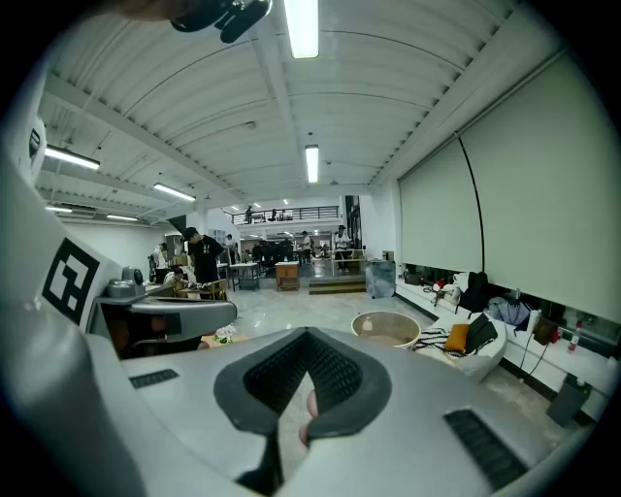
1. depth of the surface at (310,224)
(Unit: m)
~5.13m
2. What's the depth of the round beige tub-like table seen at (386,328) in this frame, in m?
~1.32m
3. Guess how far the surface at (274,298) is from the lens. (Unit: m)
~3.25m
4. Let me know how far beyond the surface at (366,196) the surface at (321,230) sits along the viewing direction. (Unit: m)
~0.86m
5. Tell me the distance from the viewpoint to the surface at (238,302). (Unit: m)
~2.97m
